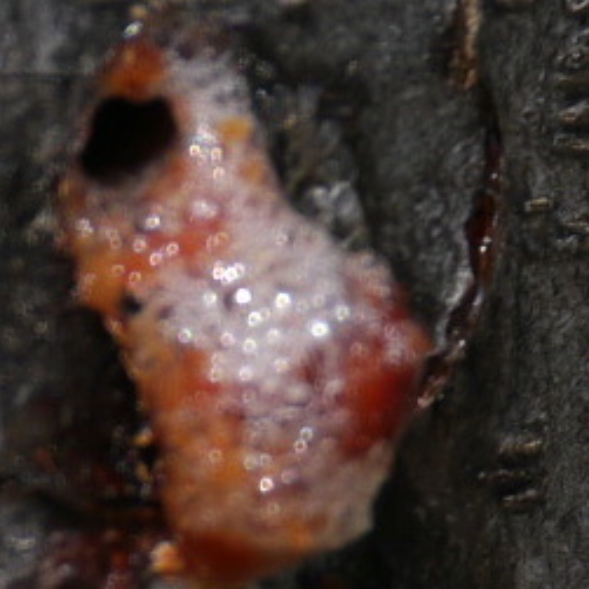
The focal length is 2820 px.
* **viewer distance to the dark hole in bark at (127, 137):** 15.0 cm.
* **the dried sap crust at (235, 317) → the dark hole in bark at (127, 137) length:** 1.1 cm.
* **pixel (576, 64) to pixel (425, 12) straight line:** 1.1 cm.
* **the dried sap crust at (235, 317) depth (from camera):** 15.1 cm.
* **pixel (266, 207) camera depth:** 15.0 cm.
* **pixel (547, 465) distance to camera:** 16.2 cm.
